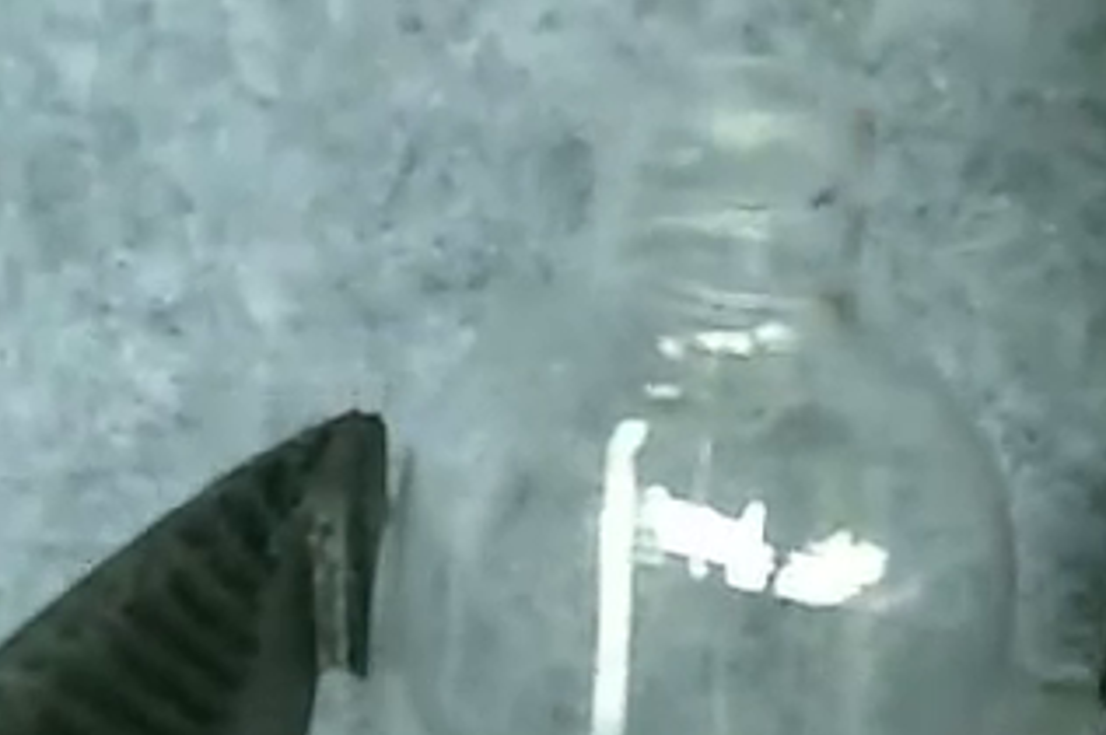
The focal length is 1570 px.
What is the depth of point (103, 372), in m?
0.124
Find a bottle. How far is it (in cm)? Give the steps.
Position in the image: (698, 617)
Opposite edges: (395, 532), (1011, 543)
Span in pixels = sqrt((1011 - 395)^2 + (543 - 532)^2) = 616 px
Physical span ≈ 4.9 cm
Depth = focal length * physical span / span in pixels = 1570 * 4.9 / 616 = 12.5 cm
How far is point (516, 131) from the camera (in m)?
0.121
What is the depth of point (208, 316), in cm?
12.3
